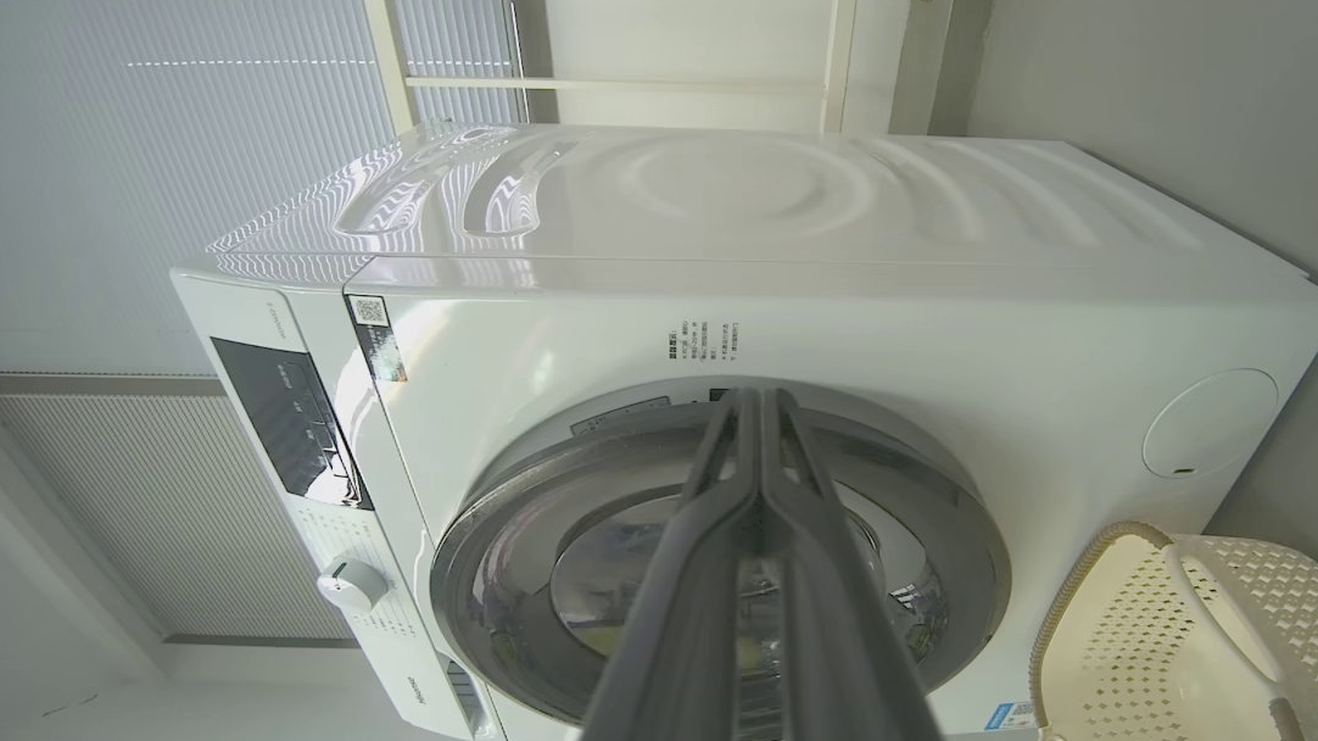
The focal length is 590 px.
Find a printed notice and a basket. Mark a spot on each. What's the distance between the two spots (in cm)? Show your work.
Printed notice: at (701, 341), depth ≈ 37.5 cm
Basket: at (1221, 601), depth ≈ 38.1 cm
Difference across the image ≈ 38.5 cm
Depth difference = 38.1 − 37.5 = 0.6 cm
Straight-line distance = √(difference across the image² + depth difference²) = √(38.5² + 0.6²) = 38.5 cm
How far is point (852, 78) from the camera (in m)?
1.07
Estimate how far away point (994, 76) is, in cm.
95.3
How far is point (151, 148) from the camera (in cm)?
109.7
